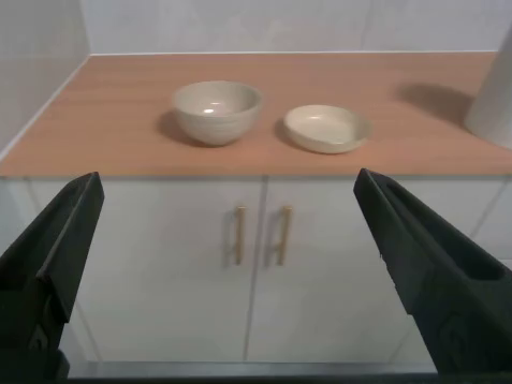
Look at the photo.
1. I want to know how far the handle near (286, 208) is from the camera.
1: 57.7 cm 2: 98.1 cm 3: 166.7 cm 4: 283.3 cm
1
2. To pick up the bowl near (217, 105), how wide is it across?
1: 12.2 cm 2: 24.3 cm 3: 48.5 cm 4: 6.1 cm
1
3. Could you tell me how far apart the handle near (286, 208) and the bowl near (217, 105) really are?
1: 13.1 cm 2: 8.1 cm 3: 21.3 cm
3
